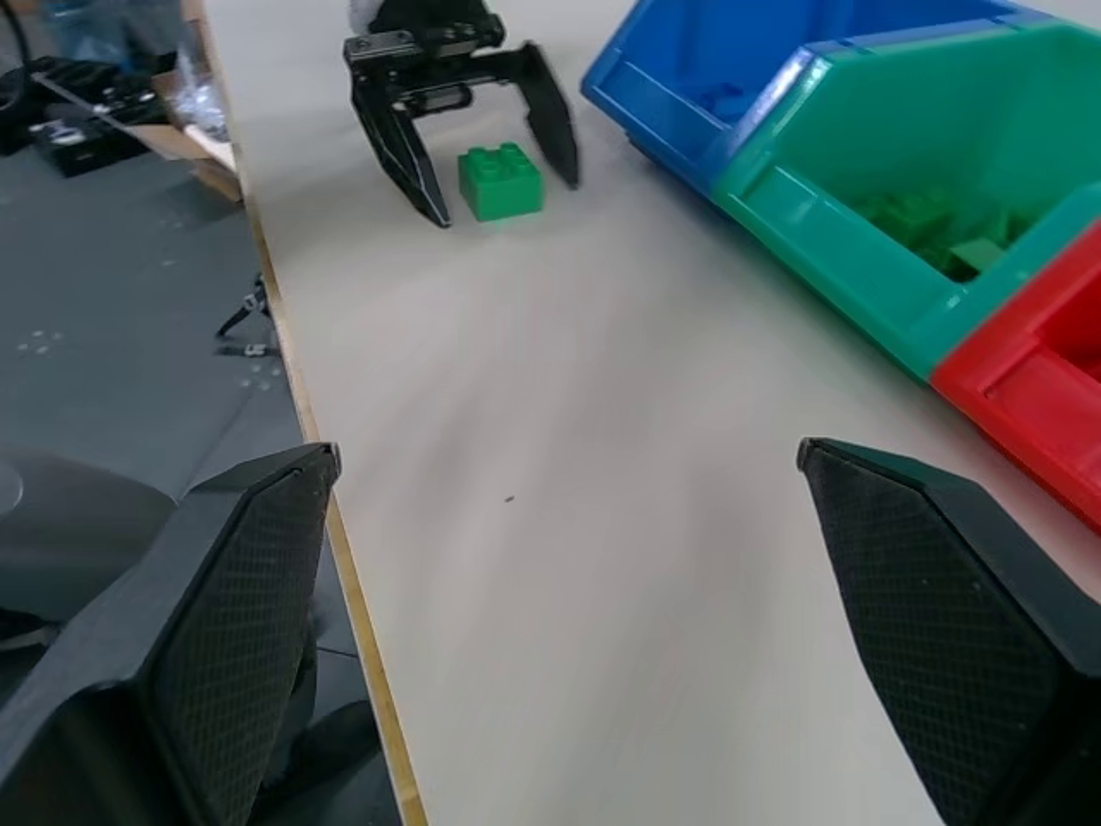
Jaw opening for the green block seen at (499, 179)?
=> 0.037 m.
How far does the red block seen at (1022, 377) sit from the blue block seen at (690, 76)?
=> 0.241 m.
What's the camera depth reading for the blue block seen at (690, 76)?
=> 0.360 m.
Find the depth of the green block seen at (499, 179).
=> 0.303 m.
